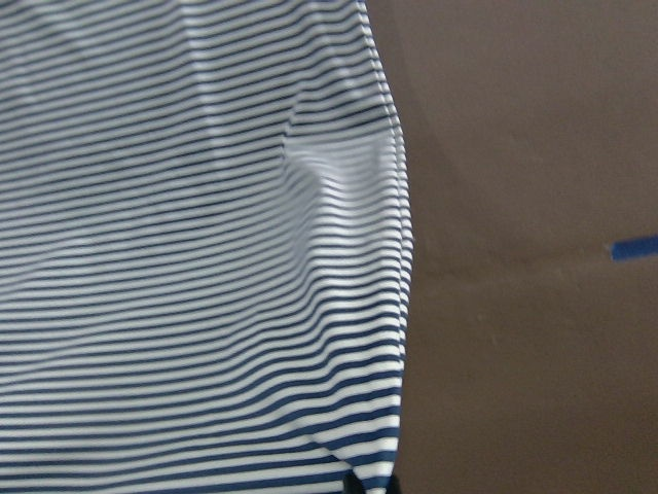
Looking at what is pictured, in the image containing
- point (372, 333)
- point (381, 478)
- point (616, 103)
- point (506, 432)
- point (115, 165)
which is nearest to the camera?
point (381, 478)

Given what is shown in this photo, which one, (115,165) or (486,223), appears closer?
(486,223)

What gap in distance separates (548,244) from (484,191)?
0.046m

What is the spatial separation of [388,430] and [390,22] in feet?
0.708

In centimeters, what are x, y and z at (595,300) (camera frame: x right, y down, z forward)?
(14.7, 3.0, 26.3)

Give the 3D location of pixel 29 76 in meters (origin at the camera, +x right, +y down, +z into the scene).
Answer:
(-0.200, -0.112, 0.314)

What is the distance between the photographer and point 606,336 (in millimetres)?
263

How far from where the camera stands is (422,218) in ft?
0.906

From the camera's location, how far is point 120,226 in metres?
0.302

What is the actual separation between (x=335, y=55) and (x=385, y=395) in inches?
7.54

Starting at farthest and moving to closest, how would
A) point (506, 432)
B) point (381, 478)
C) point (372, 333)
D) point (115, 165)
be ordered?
point (115, 165) > point (506, 432) > point (372, 333) > point (381, 478)

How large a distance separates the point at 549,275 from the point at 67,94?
31.9 cm

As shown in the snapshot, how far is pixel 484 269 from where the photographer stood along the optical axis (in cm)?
27.2

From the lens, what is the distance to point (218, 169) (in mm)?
292

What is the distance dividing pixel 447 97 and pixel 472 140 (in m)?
0.028

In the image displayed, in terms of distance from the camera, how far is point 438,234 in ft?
0.903

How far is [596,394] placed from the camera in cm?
26.6

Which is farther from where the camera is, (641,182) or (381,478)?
(641,182)

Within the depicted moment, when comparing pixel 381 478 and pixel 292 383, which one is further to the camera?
pixel 292 383

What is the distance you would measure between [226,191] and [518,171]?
0.560 ft

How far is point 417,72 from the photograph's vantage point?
0.269m

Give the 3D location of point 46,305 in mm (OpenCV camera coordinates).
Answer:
(-174, 36, 290)

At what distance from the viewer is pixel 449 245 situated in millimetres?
275
